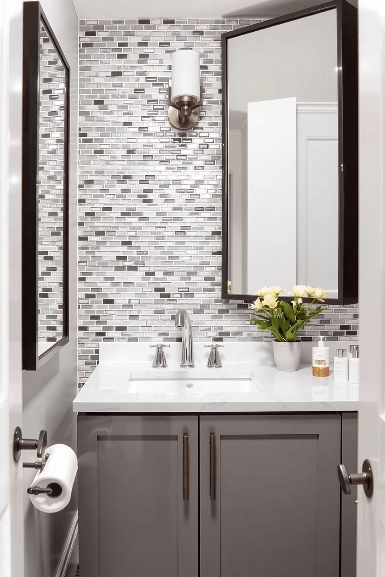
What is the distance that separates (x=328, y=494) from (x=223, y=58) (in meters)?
1.75

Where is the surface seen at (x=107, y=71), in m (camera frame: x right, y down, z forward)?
(-0.37, -0.95, 1.93)

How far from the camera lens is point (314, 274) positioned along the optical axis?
1753 mm

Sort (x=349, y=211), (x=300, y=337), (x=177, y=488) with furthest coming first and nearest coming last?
1. (x=300, y=337)
2. (x=349, y=211)
3. (x=177, y=488)

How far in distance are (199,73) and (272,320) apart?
1077 mm

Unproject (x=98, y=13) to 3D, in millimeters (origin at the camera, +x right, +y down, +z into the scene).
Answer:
(-404, -1185, 1889)

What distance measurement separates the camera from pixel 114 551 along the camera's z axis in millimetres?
1402

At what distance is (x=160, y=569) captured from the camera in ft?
4.60

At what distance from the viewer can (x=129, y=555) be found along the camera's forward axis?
1.40 meters

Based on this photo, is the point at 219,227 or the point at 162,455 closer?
the point at 162,455

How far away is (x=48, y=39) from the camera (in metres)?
1.30

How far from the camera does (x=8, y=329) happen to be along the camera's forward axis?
688 mm

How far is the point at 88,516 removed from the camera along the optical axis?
1.39 metres

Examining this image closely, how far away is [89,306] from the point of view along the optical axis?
1955 millimetres

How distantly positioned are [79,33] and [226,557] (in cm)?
214

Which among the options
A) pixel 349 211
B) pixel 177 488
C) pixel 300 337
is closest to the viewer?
pixel 177 488

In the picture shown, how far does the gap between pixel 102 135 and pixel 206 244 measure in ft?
2.17

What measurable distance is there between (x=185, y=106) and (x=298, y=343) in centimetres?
109

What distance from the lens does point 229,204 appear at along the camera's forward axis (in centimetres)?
191

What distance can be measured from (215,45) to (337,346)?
144cm

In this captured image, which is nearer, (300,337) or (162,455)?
(162,455)

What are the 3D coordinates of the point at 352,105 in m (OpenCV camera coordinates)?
(0.61, -0.69, 1.66)

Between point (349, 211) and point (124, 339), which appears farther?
point (124, 339)
